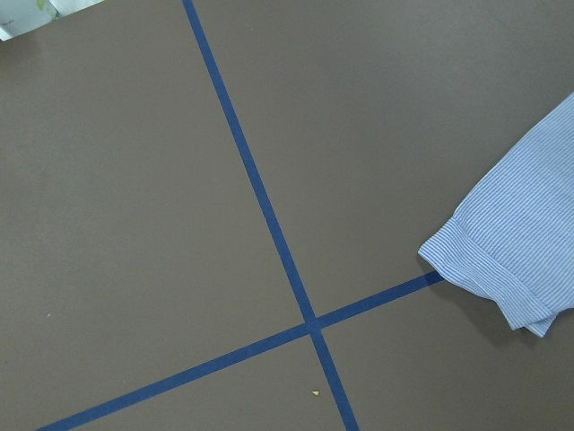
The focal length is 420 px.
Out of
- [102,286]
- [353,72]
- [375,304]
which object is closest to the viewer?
[375,304]

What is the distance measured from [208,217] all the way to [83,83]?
0.664ft

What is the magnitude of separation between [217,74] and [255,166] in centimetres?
10.8

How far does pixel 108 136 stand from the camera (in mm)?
418

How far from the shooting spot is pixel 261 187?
391mm

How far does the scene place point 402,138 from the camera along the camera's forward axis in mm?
389

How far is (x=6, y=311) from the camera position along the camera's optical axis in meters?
0.385

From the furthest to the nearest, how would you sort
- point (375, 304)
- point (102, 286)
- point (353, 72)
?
point (353, 72)
point (102, 286)
point (375, 304)

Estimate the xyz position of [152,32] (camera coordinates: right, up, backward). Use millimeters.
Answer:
(-143, 196, -442)

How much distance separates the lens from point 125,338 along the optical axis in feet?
1.212

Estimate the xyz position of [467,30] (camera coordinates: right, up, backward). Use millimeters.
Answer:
(177, 184, -409)

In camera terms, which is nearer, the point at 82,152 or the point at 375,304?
the point at 375,304

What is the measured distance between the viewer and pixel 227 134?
0.406 meters

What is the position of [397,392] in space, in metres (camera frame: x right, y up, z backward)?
(0.090, -0.142, -0.339)

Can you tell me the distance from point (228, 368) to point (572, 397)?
27.8 centimetres

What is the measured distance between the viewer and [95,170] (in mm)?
410

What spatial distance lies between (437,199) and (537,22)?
8.19 inches

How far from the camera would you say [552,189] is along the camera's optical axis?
1.187ft

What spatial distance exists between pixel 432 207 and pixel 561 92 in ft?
0.546

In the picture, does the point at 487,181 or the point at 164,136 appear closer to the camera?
the point at 487,181

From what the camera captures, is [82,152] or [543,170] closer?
[543,170]

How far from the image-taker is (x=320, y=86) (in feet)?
1.343

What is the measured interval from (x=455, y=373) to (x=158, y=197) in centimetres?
30.4
